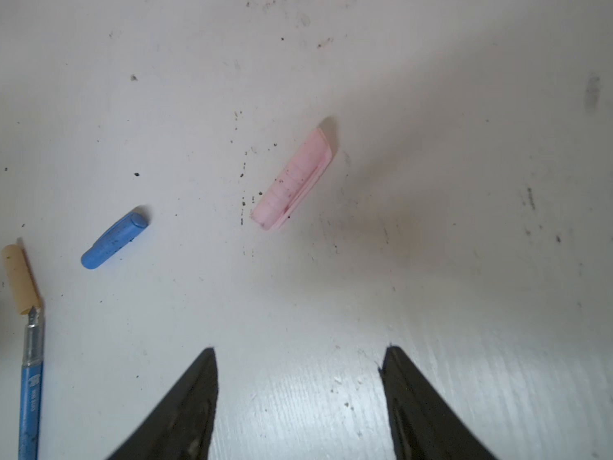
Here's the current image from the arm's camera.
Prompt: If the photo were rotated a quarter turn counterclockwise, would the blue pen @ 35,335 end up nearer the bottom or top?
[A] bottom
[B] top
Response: A

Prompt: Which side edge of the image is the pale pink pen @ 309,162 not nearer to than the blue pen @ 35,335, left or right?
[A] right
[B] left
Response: B

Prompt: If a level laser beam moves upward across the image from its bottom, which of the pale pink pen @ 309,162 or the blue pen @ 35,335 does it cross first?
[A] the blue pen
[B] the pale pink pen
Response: A

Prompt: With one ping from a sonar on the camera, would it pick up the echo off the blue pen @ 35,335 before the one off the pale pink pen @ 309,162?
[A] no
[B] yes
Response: A

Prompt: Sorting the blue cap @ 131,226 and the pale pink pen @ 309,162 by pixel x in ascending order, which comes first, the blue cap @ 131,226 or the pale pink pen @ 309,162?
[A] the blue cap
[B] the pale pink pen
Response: A

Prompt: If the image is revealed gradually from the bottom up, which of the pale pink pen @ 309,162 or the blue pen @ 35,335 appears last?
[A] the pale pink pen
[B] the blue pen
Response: A

